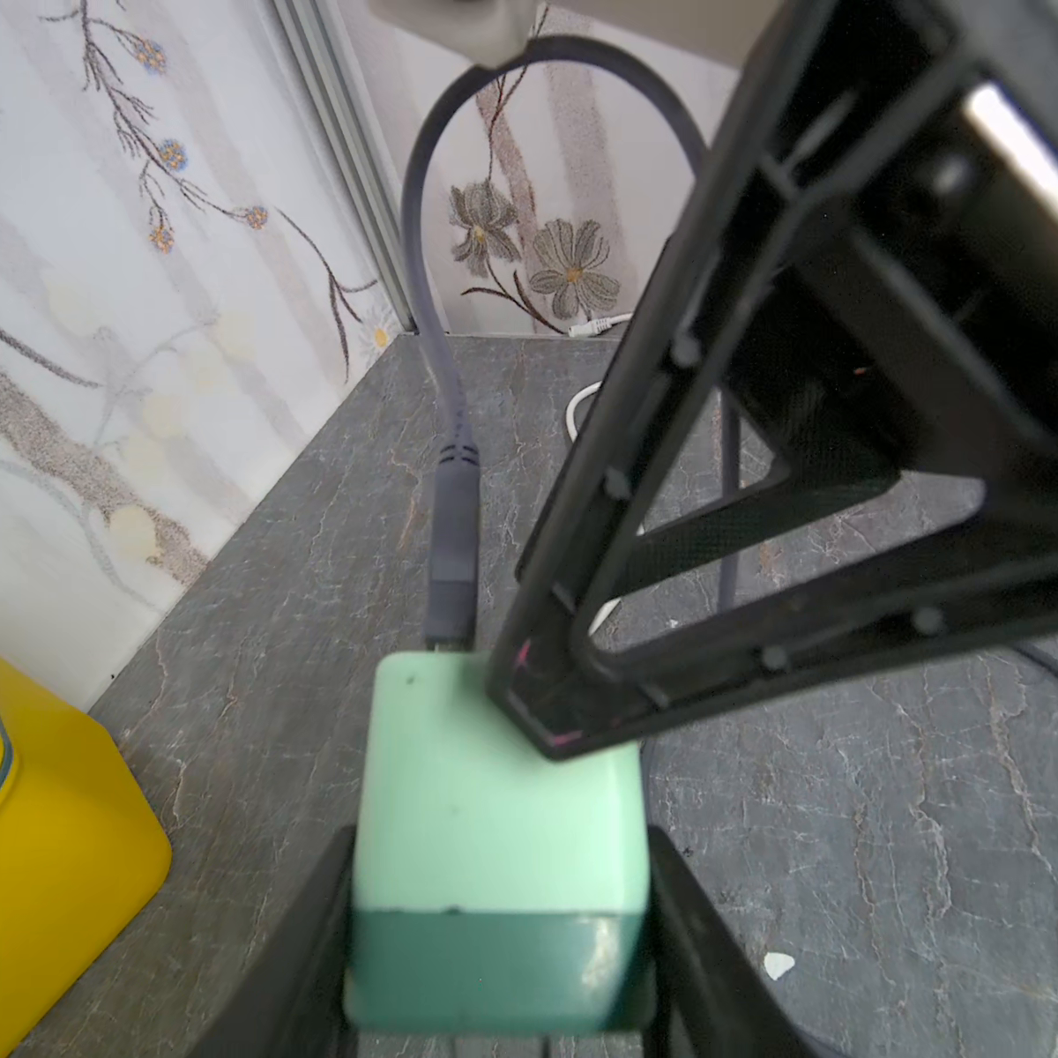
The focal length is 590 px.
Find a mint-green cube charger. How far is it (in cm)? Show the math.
Pixel: (502, 879)
Edge pixels: (357, 842), (647, 846)
Apparent span = √((647 - 357)² + (846 - 842)²) = 290 px
True span ≈ 3.8 cm
Distance = focal length × true span / apparent span = 590 × 3.8 / 290 = 7.7 cm
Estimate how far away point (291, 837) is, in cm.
34.1
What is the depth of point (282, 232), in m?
0.60
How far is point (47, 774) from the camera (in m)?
0.28
